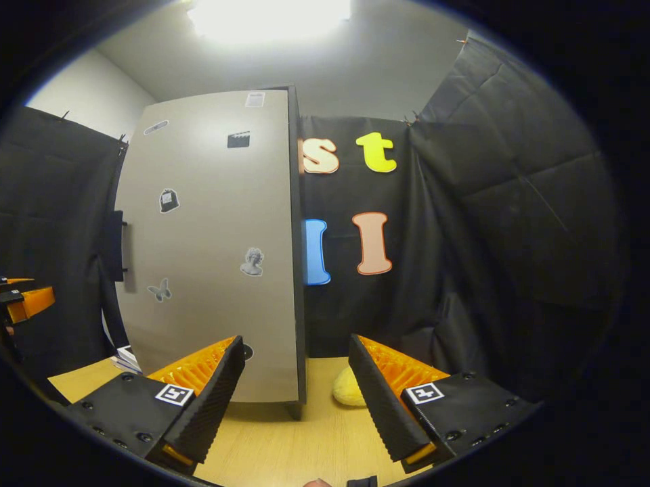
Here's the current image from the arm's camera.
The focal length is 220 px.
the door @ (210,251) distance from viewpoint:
32.3 cm
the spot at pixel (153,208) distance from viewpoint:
30.2 cm
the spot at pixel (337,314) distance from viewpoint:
89.6 cm
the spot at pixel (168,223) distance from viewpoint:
30.8 cm
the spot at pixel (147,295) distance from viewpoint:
29.0 cm
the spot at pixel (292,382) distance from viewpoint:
33.5 cm
